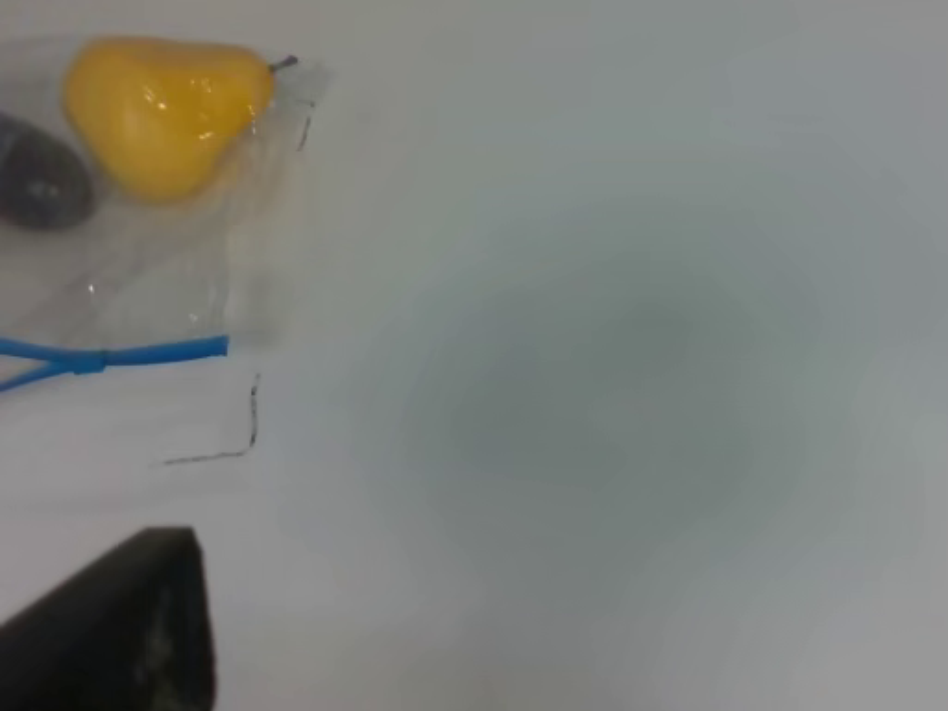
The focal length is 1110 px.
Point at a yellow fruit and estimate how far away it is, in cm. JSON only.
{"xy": [158, 113], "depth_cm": 49.7}
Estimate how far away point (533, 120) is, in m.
0.585
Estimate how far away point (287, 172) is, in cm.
57.2
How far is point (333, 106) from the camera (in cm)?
60.6
